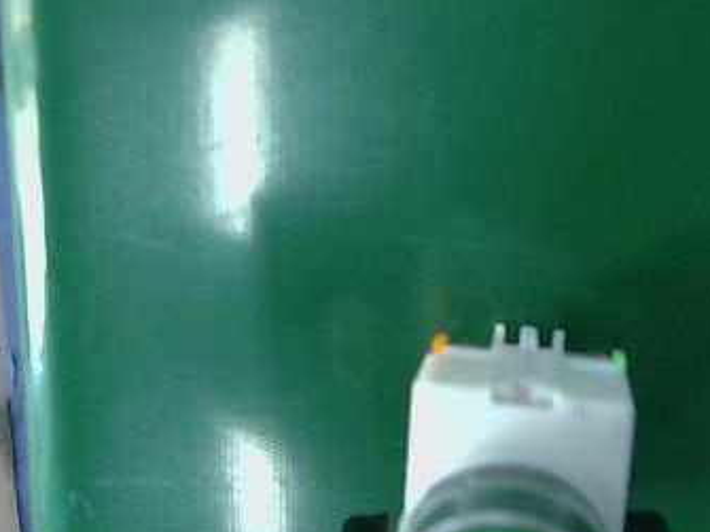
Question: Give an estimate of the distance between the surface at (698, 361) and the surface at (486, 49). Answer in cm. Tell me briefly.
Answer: The estimated distance from the surface at (486, 49) to the surface at (698, 361) is 6.4 cm.

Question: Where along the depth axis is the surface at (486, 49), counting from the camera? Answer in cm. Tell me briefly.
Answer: The surface at (486, 49) has a depth from the camera of 15.2 cm.

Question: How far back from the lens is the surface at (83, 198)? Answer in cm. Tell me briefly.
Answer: Looking through the camera, the surface at (83, 198) is about 16.5 cm away.

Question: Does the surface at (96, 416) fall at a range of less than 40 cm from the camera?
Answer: yes

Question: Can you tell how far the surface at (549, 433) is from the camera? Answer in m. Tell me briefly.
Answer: Measured from the camera, the surface at (549, 433) is 0.126 m away.

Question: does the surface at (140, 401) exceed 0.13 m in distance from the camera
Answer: yes

